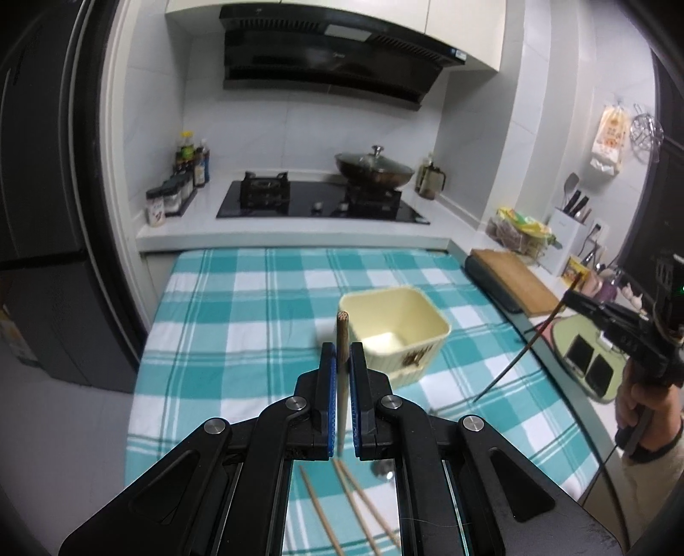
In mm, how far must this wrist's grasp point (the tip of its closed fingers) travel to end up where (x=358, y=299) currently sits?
310

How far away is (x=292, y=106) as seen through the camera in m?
0.980

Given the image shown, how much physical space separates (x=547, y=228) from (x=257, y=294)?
1053mm

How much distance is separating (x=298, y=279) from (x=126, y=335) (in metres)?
0.698

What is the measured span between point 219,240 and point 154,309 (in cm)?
36.3

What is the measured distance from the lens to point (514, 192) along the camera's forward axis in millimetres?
931

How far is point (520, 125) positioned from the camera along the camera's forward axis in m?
0.737

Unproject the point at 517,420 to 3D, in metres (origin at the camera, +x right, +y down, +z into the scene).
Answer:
(0.351, 0.271, 0.383)

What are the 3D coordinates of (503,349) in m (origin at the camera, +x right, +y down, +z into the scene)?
(0.400, 0.161, 0.541)

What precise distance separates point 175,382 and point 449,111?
1523 mm

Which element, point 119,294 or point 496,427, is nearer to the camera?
point 496,427

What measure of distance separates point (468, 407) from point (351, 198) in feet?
2.843

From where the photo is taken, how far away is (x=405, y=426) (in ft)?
0.221

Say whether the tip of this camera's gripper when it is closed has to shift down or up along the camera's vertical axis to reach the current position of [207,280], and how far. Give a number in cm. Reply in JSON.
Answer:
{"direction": "up", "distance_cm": 4.1}

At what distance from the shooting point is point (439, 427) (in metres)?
0.070

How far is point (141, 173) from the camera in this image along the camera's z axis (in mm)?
587

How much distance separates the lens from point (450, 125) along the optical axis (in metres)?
1.086

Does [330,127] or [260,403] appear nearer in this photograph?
[260,403]

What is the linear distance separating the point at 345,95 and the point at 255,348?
1.139 meters

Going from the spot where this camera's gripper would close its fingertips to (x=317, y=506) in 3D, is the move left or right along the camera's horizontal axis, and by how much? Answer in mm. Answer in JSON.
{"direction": "left", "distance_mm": 29}

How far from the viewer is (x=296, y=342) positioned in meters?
0.490

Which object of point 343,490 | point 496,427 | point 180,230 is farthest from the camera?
point 180,230

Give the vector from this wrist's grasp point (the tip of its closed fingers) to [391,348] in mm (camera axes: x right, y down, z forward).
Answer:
(103, 95, 380)

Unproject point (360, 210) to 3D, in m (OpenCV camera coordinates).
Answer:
(0.075, -0.265, 0.935)

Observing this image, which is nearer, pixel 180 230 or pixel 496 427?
pixel 496 427

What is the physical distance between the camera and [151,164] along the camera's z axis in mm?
652

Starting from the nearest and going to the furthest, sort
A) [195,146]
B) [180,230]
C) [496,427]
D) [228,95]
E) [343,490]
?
[343,490]
[496,427]
[180,230]
[228,95]
[195,146]
